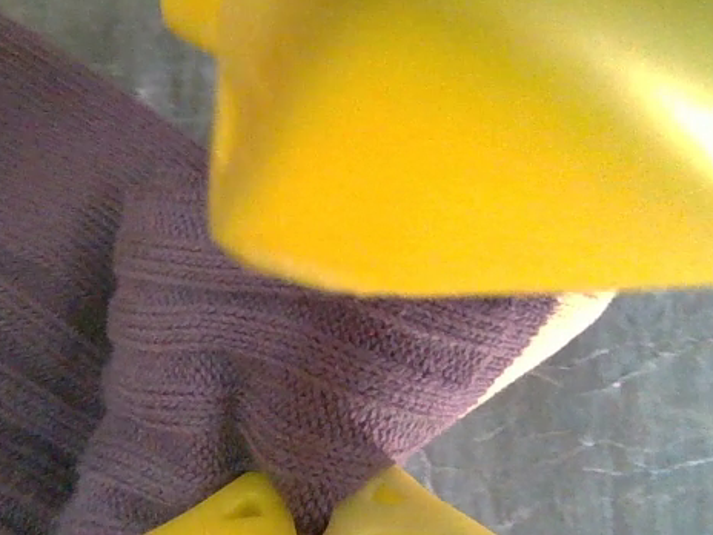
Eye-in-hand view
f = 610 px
How far is point [318, 292] from where the picture was taken?
Options: 2.9 cm | 7.8 cm | 4.7 cm | 12.8 cm
7.8 cm
Estimate the true distance between point [318, 292] and point [414, 309].
Options: 2.5 cm | 5.2 cm | 10.7 cm | 1.2 cm
1.2 cm
What's the front-to-back distance from point [414, 309] to point [82, 309], relative to the camera? [centimeters]
2.6 cm
Tell me by how much point [659, 322] is farther from the camera than point [243, 358].
Options: 9.6 cm | 4.6 cm
9.6 cm
quick q: point [171, 146] farther from cam than point [598, 395]?
Options: Yes | No
No
How far apart are point [243, 358] and point [171, 146] in real space, point to point?
Options: 2.6 cm | 5.4 cm | 3.8 cm
5.4 cm
Find the distance between point [598, 395] and point [82, 309].
Options: 20.2 cm | 8.3 cm | 13.0 cm
13.0 cm
